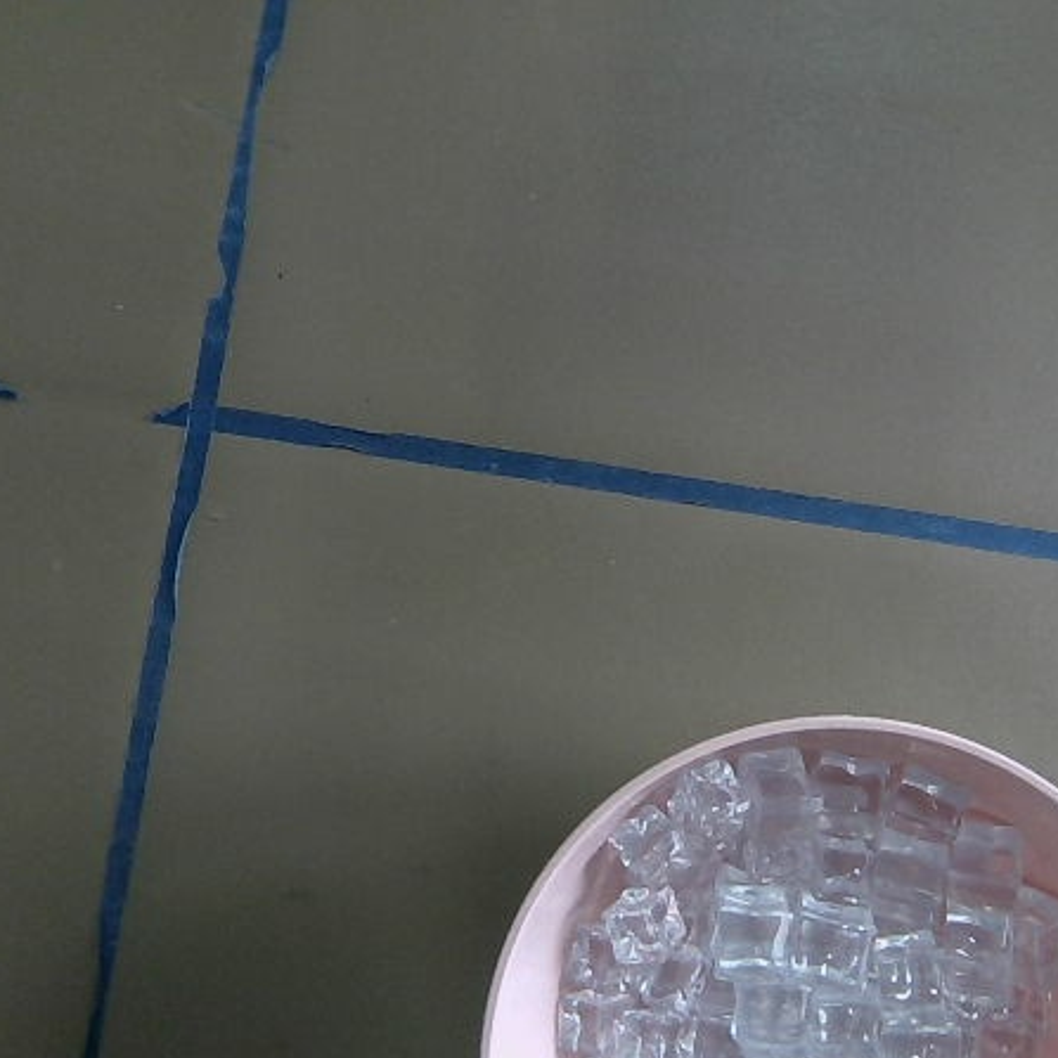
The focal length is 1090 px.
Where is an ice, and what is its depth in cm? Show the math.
Position in the image: (834, 933)
Edges: (824, 981), (840, 904)
Span in the image = √((840 - 824)² + (981 - 904)²) = 79 px
Actual span ≈ 2.4 cm
Distance = focal length · actual span / span in the image = 1090 · 2.4 / 79 = 33.1 cm
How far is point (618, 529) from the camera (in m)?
0.41
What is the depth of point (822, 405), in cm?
40.5
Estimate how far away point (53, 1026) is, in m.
0.41
